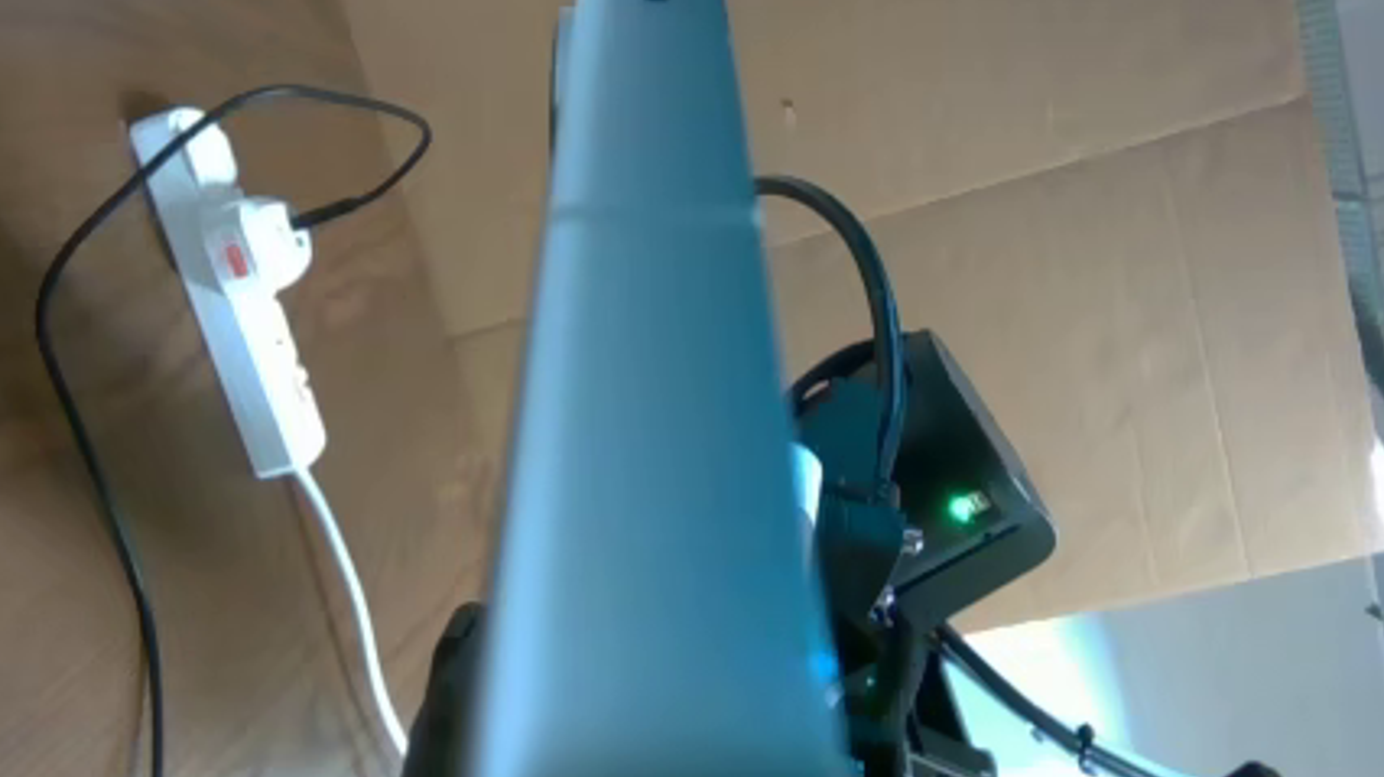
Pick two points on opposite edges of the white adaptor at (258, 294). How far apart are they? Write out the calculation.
Real size ≈ 19.1 cm
Edge pixels: (198, 136), (318, 452)
Size in the image = √((318 − 198)² + (452 − 136)²) = 338 px
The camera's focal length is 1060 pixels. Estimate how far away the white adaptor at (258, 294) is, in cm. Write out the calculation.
Distance = focal length × real size ÷ size in the image = 1060 × 19.1 ÷ 338 = 59.9 cm
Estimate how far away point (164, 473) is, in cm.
51.7
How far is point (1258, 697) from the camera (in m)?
3.614
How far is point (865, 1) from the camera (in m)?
0.893
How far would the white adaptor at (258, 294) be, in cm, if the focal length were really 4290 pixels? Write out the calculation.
Distance = focal length × real size ÷ size in the image = 4290 × 19.1 ÷ 338 = 242.4 cm
